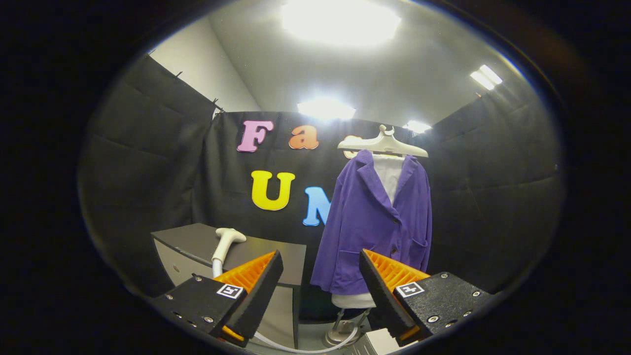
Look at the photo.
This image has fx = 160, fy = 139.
* **point [244, 145] observed depth:** 1.11 metres
* **the white garment seen at [389, 177] camera range:** 0.55 metres
* **point [291, 65] depth from viewpoint:** 1.68 metres
* **depth separation point [246, 238] to point [288, 201]:** 0.49 metres
